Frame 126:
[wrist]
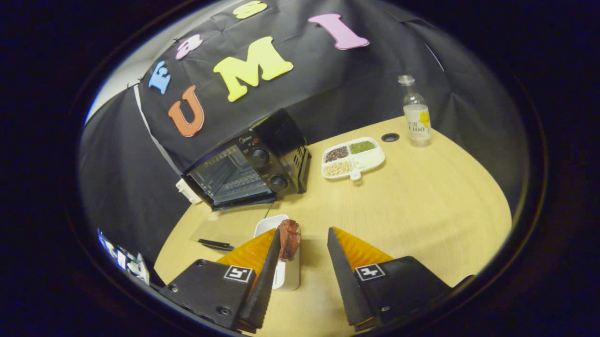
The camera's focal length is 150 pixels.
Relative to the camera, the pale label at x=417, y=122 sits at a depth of 25.1 centimetres.
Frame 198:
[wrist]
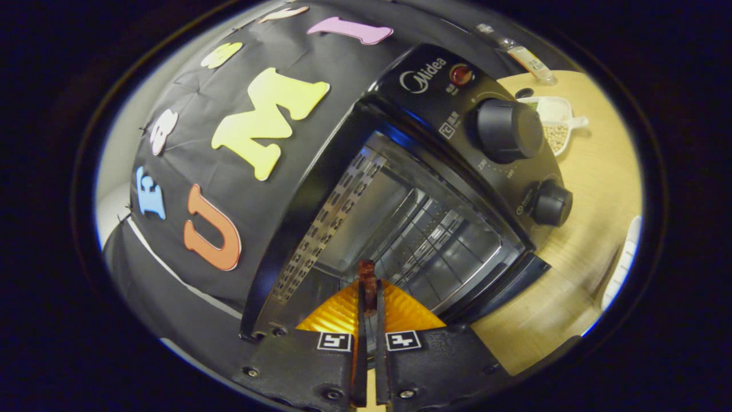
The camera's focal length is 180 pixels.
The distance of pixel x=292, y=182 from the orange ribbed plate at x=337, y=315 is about 44.3 centimetres.
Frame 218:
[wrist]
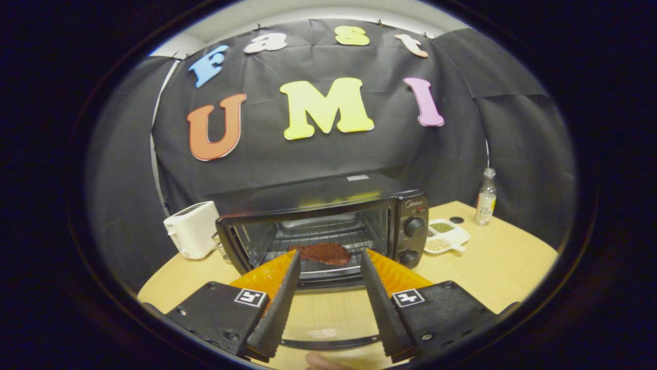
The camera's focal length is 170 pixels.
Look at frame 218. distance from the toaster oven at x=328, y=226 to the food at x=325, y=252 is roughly 14.5 centimetres
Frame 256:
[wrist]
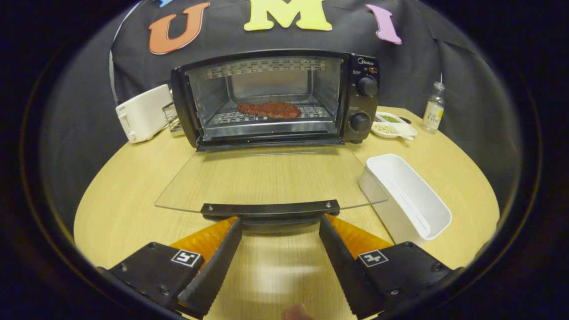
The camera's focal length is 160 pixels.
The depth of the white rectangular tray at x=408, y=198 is 18.0 centimetres.
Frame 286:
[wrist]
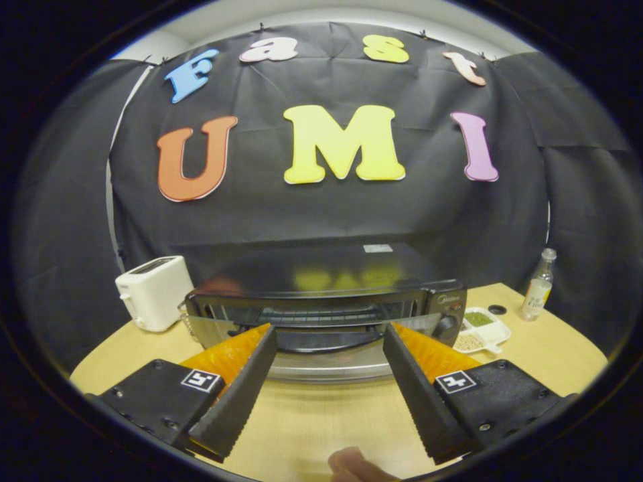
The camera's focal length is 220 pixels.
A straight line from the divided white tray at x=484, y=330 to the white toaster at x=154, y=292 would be 72.1 centimetres long.
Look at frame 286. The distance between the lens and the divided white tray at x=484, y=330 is 30.6 centimetres.
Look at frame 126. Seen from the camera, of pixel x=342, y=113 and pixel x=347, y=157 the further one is pixel x=342, y=113.
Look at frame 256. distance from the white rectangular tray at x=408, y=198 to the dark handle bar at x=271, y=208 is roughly 20.2 centimetres
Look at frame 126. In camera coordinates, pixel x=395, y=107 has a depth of 51.9 centimetres.
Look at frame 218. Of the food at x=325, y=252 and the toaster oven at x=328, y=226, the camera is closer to the food.
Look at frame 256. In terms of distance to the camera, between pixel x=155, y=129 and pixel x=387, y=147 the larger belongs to pixel x=155, y=129.
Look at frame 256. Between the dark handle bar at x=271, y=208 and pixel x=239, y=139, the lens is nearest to the dark handle bar at x=271, y=208.
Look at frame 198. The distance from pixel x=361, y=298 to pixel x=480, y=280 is 10.4 centimetres.
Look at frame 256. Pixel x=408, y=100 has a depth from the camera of 60.5 centimetres.
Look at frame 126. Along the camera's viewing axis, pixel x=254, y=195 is 37.4 centimetres out.
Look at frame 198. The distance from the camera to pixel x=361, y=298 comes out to 10.5 centimetres.
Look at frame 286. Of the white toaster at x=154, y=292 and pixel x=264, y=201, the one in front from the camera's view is the white toaster at x=154, y=292.
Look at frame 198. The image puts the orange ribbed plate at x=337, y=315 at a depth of 8.5 centimetres.
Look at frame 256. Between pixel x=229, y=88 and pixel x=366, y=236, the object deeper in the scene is pixel x=229, y=88.
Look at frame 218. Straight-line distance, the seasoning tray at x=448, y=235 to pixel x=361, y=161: 42.3 centimetres.
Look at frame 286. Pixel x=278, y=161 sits 57.4 centimetres from the camera.
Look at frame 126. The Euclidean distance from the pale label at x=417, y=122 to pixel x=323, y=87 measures 41.6 centimetres.
